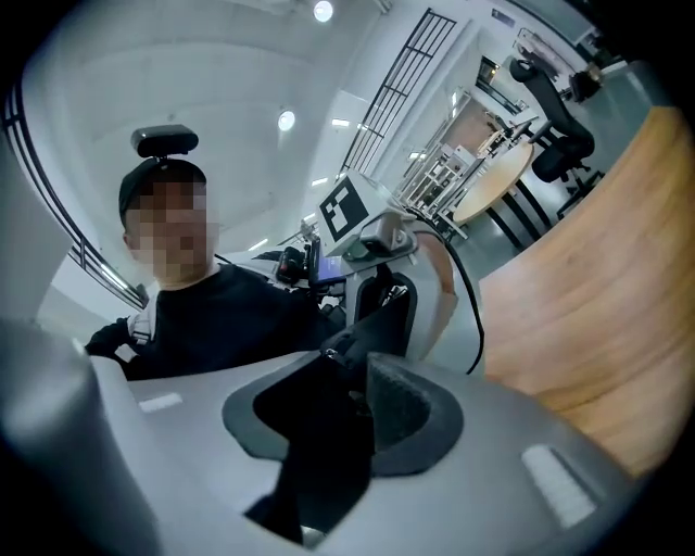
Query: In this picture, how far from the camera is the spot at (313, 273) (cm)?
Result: I'd say 30.6 cm.
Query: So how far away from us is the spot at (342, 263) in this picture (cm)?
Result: Somewhere near 19.9 cm.
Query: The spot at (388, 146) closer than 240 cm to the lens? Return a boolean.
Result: False
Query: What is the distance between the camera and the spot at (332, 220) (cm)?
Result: About 16.8 cm from the camera.
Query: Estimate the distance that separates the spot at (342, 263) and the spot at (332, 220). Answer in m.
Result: Around 0.054 m.
